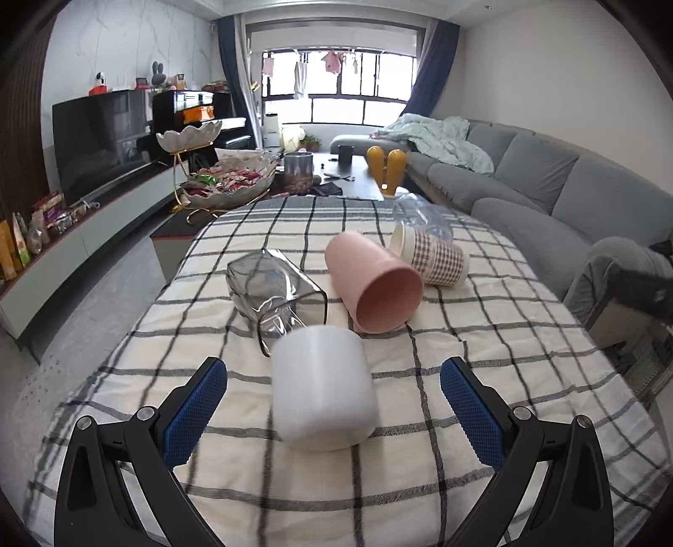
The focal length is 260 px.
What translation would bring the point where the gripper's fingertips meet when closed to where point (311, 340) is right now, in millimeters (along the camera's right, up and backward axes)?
(-13, 3, -21)

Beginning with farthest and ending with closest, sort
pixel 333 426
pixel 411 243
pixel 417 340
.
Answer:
pixel 411 243 → pixel 417 340 → pixel 333 426

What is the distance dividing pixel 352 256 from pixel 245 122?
3401 millimetres

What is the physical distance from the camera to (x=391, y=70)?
3.239 metres

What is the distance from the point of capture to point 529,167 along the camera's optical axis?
1228mm

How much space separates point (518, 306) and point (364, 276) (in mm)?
232

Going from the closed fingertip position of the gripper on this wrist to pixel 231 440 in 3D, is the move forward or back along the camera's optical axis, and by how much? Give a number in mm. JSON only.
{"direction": "forward", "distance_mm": 20}

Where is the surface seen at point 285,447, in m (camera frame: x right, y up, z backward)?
(-0.033, -0.112, -0.152)

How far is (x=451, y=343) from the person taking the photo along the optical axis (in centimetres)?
23.3

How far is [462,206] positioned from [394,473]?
4.318 ft

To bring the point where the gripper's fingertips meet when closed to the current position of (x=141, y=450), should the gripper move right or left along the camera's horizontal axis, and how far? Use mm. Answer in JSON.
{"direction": "left", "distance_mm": 52}

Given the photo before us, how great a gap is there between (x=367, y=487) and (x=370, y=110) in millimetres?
4996

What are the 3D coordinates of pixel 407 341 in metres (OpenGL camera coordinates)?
(0.071, -0.052, -0.236)

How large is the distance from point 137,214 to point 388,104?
4331 millimetres

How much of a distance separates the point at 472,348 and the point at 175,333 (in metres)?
0.302

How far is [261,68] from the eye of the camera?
2.913m

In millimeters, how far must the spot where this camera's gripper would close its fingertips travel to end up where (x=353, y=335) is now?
39

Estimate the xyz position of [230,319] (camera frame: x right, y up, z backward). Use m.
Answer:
(-0.105, -0.035, -0.247)

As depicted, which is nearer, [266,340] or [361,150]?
[266,340]

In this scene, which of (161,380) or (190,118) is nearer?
(161,380)

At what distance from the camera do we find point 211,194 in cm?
57.6

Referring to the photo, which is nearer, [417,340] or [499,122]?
[417,340]

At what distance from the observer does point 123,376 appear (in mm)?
173

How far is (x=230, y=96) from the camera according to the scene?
2501 millimetres

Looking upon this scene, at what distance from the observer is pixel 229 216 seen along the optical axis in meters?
0.459

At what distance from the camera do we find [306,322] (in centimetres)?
25.0

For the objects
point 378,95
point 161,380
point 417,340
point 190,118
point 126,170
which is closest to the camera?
point 161,380
